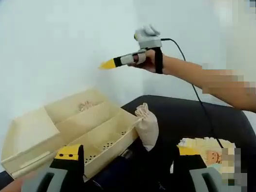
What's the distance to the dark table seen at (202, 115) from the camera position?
Maybe 36.4 centimeters.
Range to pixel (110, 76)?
I'd estimate 47.9 centimeters.
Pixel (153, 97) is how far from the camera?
It's 64.5 centimeters away.
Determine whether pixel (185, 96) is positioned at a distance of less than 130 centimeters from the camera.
yes
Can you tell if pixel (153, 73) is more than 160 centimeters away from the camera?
no
